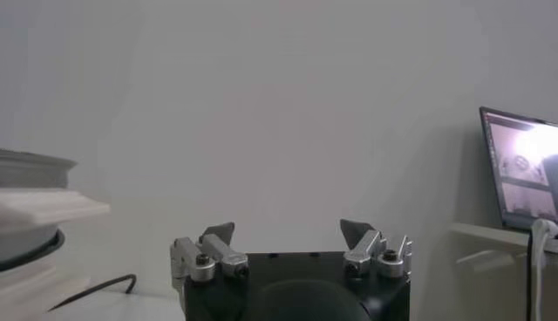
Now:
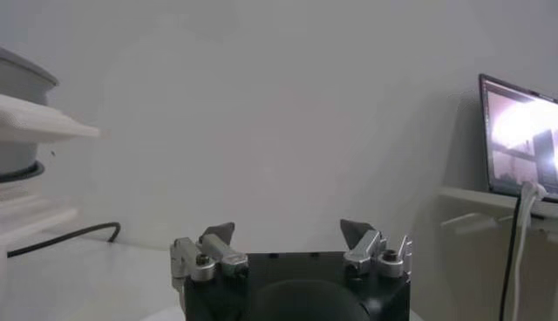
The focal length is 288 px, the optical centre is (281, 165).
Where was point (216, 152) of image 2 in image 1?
[226, 200]
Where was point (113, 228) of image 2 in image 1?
[130, 280]
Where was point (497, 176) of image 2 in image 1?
[509, 210]
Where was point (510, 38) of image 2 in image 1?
[508, 70]
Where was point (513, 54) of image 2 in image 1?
[514, 85]
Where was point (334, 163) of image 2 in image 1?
[341, 204]
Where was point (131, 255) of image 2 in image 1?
[146, 306]
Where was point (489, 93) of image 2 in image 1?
[492, 125]
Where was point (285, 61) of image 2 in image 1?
[287, 111]
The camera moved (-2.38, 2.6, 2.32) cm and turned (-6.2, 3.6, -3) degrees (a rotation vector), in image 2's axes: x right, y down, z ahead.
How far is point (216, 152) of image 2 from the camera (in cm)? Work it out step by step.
In image 1: (226, 200)
Lens distortion: small
Without the rotation = (226, 200) rotated by (6.2, -3.6, 3) degrees = (206, 166)
Parallax in y = 166 − 152 = 14 px
Pixels from centre = 166 − 165 = 1 px
Depth = (focal length × move down − pixels from centre × move ahead) / parallax = (288 × 2.6 − 1 × 2.32) / 14 = (748.8 − 2.32) / 14 = 746.48 / 14 = 53.3 cm
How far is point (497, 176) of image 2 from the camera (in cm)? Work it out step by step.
In image 1: (509, 210)
Lens distortion: small
Without the rotation = (509, 210) rotated by (6.2, -3.6, 3) degrees = (477, 188)
Parallax in x = 477 − 497 = -20 px
Pixels from centre = 477 − 281 = 196 px
Depth = (focal length × move right − pixels from centre × move ahead) / parallax = (288 × (-2.38) − 196 × 2.32) / (-20) = (-685.44 − 454.72) / (-20) = -1140.16 / (-20) = 57.0 cm
